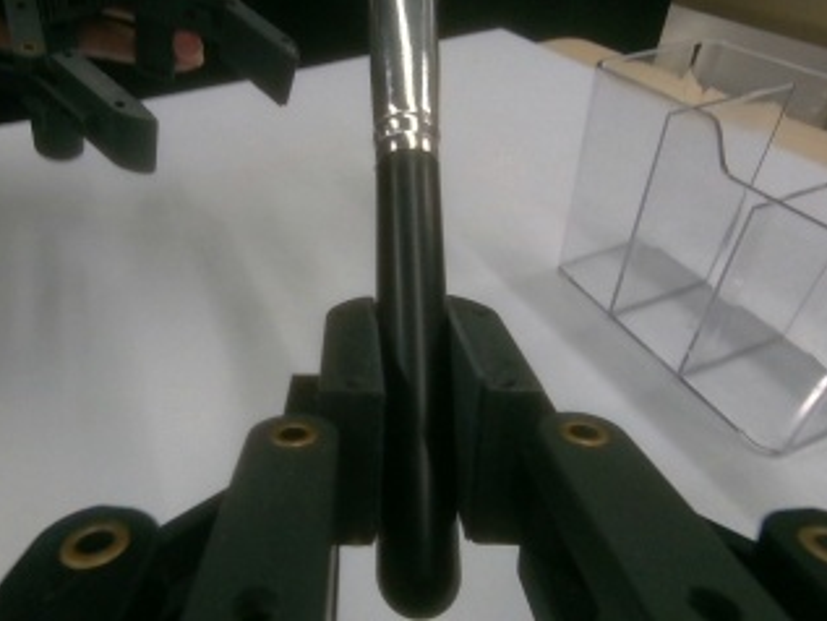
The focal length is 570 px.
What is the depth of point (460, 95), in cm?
46.4
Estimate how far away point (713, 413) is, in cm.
21.7
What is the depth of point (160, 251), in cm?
32.5
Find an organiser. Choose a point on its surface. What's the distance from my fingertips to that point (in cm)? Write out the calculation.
Where the fingertips would meet: pixel (401, 340), depth ≈ 11.2 cm
Organiser: pixel (736, 249), depth ≈ 18.5 cm
Ahead = object depth - fingertip depth = 18.5 - 11.2 = 7.3 cm
Right of the fingertips ≈ 11.6 cm
Down from the fingertips ≈ -2.6 cm
Straight-line distance = √(ahead² + right² + down²) = √(7.3² + 11.6² + (-2.6)²) = 14.0 cm
